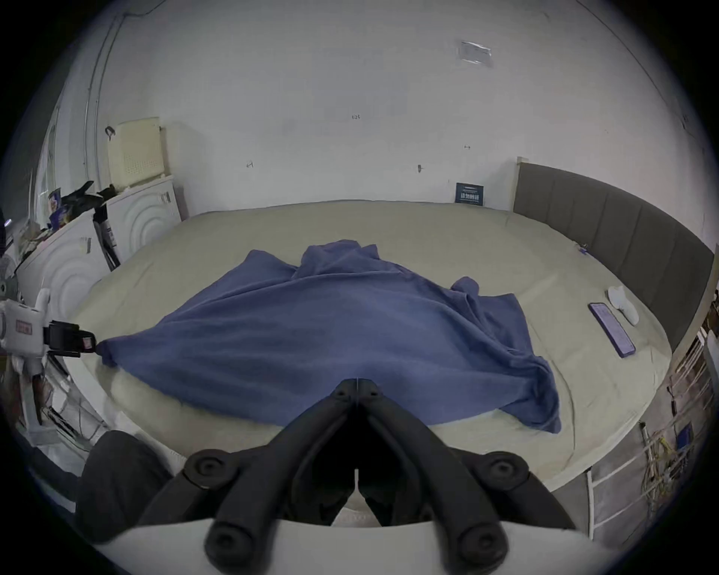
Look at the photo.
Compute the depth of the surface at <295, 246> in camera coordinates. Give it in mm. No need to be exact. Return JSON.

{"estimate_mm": 540}

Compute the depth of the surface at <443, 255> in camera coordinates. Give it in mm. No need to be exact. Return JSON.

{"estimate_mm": 483}

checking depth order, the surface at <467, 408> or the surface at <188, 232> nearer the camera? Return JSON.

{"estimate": "surface at <467, 408>"}

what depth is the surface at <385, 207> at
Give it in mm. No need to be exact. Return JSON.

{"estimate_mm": 900}

